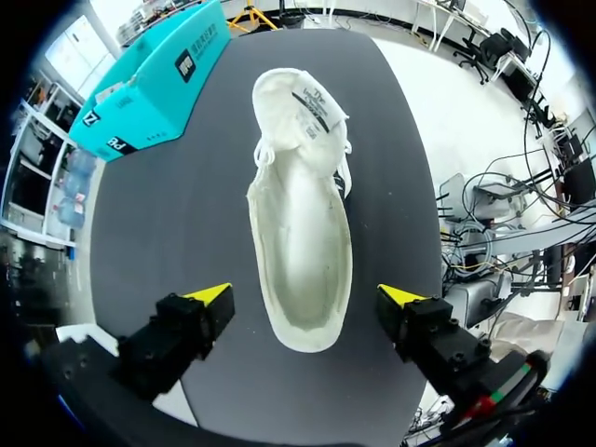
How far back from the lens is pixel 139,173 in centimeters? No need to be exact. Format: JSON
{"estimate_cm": 27}
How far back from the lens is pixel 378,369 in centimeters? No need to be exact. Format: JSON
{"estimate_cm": 20}
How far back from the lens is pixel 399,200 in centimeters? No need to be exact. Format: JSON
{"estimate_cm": 24}
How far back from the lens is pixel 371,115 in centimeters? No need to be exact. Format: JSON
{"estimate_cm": 27}
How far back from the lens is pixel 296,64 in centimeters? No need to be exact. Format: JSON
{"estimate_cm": 31}
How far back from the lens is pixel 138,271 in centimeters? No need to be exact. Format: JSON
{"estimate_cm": 23}
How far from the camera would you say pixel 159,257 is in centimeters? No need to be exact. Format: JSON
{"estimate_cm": 24}
